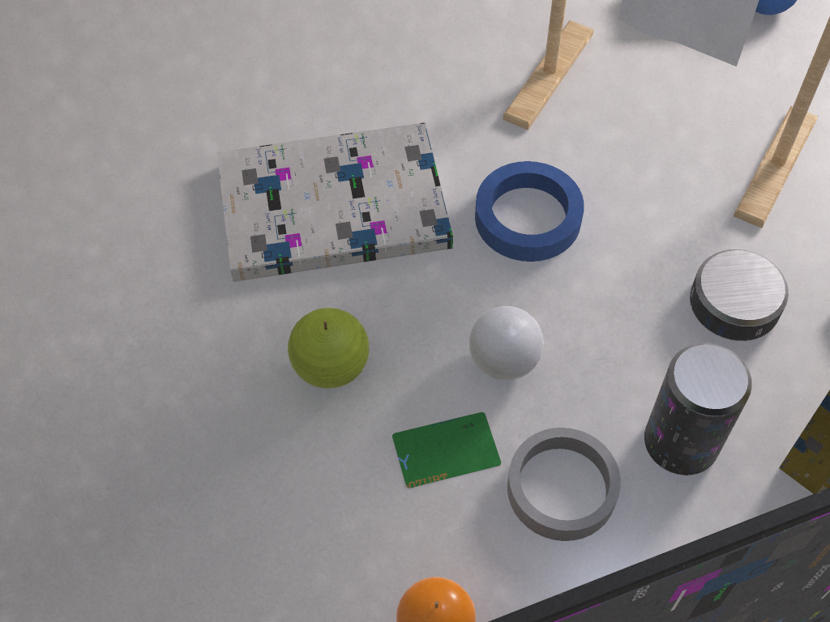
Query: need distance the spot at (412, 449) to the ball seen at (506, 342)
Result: Around 0.126 meters.
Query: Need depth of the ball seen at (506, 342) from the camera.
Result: Around 0.979 meters.
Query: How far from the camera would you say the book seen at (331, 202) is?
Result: Around 1.114 meters.
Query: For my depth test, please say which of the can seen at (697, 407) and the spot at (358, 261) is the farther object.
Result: The spot at (358, 261).
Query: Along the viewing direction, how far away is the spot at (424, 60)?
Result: Around 1.242 meters.
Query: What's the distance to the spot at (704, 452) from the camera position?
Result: Around 0.937 meters.
